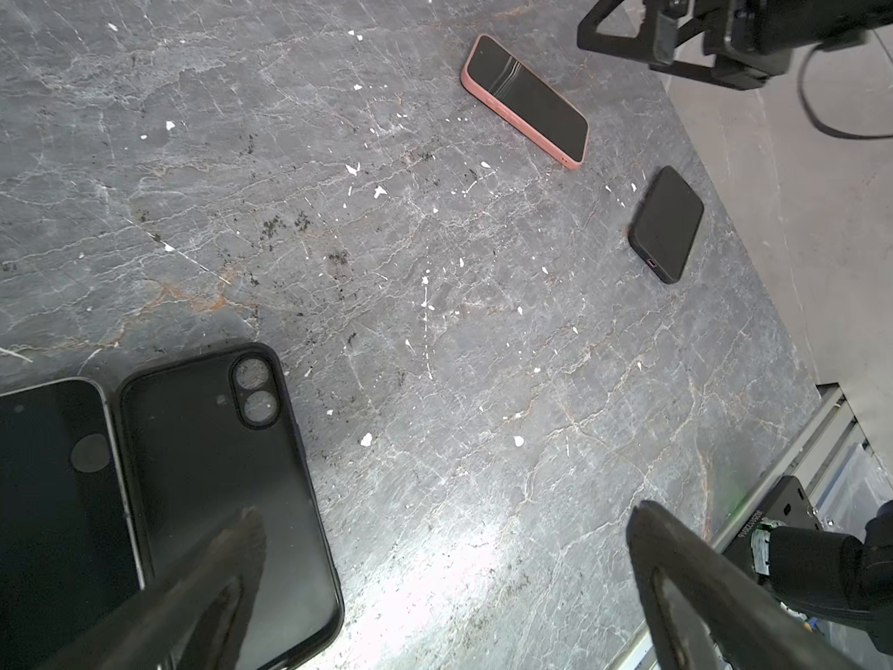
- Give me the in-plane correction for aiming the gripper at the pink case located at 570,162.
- Right: 127mm and up: 49mm
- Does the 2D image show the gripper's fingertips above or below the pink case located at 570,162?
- Below
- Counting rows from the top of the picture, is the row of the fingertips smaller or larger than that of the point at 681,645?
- Smaller
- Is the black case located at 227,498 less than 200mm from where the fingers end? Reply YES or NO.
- YES
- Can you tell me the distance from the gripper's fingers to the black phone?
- 196mm
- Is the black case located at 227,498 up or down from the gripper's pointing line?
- Down
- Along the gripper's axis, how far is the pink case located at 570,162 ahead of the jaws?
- 356mm
